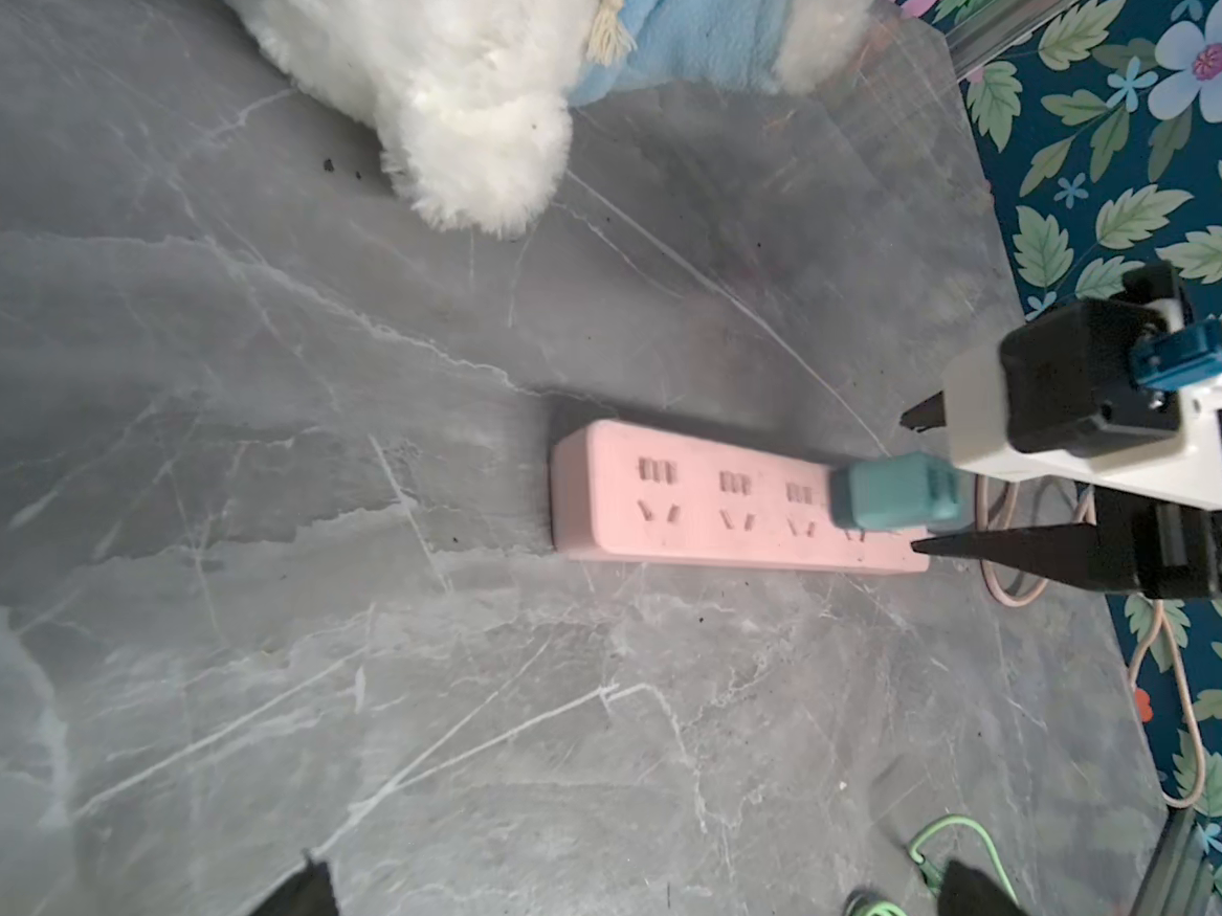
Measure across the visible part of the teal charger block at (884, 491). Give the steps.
Physical size ≈ 5.8 cm
Edge pixels: (830, 491), (968, 491)
Size in the image = 968 − 830 = 138 px
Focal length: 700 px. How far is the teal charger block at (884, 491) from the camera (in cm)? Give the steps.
Depth = focal length × physical size / size in the image = 700 × 5.8 / 138 = 29.4 cm
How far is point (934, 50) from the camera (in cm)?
63.3
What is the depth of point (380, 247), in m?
0.233
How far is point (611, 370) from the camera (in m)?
0.292
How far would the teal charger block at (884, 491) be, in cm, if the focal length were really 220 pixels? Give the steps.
Depth = focal length × physical size / size in the image = 220 × 5.8 / 138 = 9.2 cm
